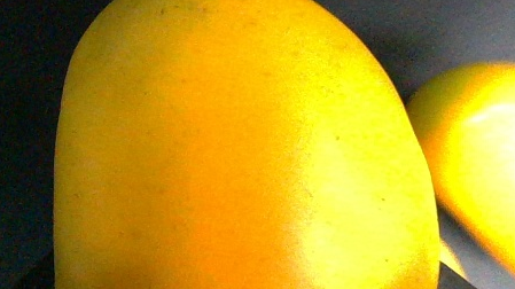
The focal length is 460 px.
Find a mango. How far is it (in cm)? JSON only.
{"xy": [243, 197], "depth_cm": 6.0}
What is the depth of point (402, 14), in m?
0.180
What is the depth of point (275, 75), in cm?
6.3
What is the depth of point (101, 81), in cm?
6.8
